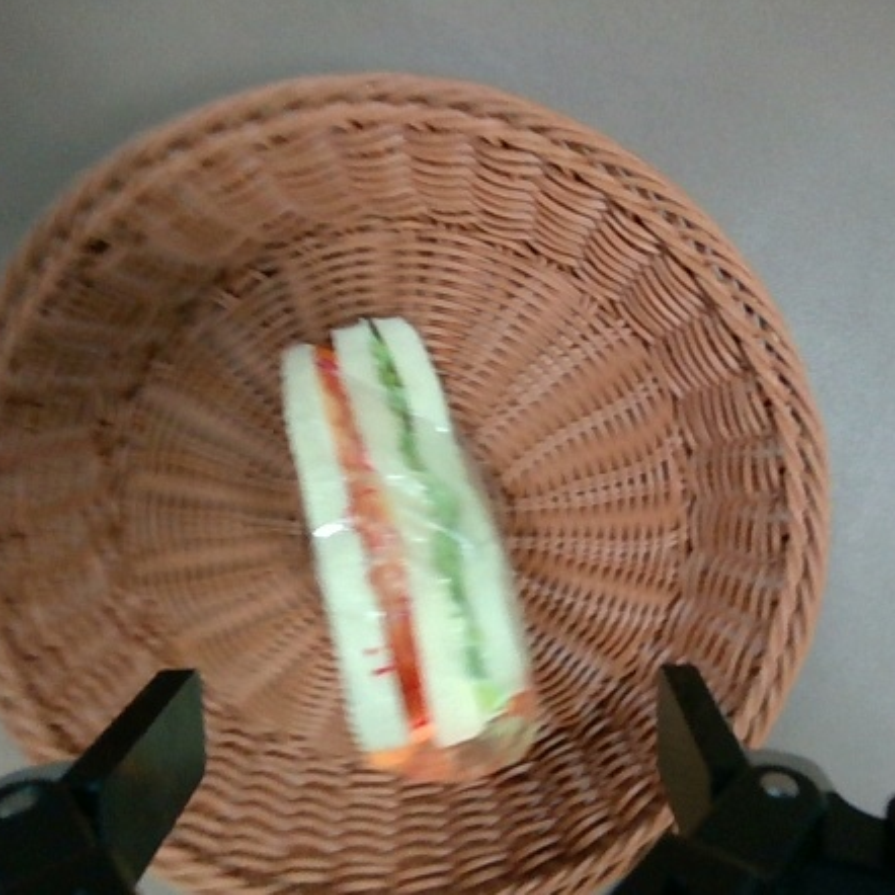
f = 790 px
1. Please compare the sandwich seen at [408, 563] and the basket seen at [687, 410] and say which is nearer to the camera.
The sandwich.
2. Find the true width of the sandwich seen at [408, 563]. Use cm.
5.1 centimeters.
3. How long is the sandwich seen at [408, 563] physically? Use cm.
14.8 centimeters.
